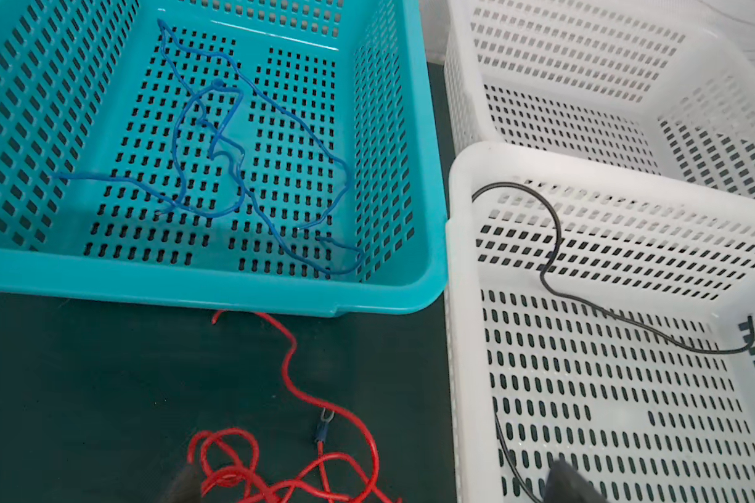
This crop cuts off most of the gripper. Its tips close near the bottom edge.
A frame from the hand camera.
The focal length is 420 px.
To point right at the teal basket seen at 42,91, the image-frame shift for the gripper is up.
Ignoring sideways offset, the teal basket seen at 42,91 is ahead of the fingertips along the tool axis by 218 mm.
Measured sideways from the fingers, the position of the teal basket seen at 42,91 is 203 mm left.
